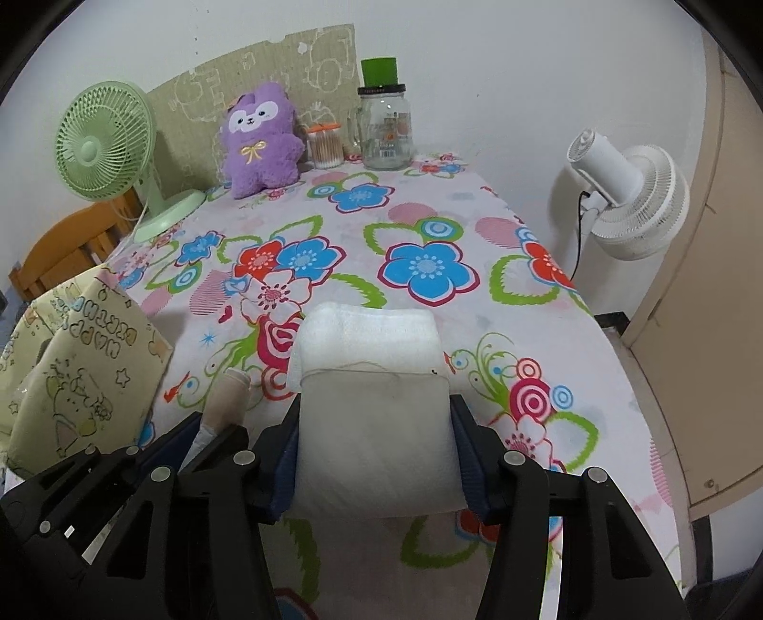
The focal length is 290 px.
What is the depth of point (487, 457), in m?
0.08
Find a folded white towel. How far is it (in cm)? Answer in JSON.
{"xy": [369, 381], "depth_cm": 11.0}
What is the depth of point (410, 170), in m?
0.41
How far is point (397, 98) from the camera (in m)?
0.33
